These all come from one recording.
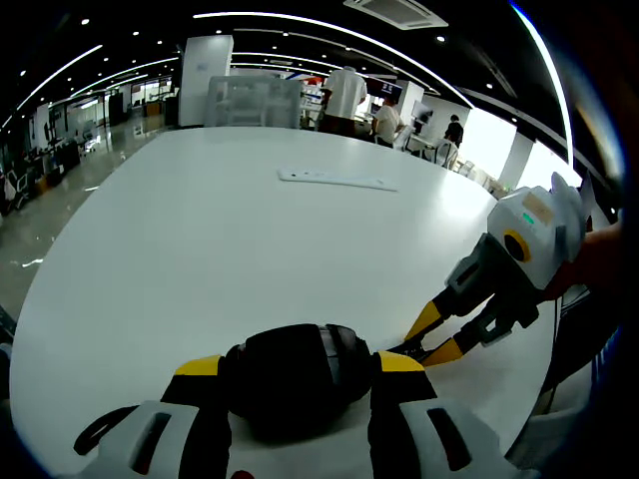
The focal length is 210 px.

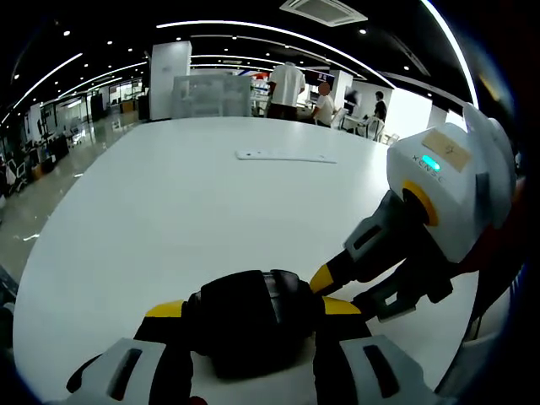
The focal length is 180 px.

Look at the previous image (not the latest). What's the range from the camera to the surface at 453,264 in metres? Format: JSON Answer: {"value_m": 0.305}
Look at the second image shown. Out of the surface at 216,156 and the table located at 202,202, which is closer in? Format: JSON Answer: {"value": "table located at 202,202"}
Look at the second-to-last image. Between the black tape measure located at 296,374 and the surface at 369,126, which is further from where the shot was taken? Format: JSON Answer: {"value": "surface at 369,126"}
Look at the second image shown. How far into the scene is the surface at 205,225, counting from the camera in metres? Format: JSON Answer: {"value_m": 0.231}
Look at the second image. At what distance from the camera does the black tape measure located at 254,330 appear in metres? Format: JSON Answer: {"value_m": 0.068}
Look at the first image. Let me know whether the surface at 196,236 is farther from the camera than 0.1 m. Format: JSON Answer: {"value": true}
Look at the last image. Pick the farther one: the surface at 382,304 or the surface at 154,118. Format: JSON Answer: {"value": "surface at 154,118"}
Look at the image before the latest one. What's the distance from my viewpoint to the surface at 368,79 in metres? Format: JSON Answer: {"value_m": 2.929}
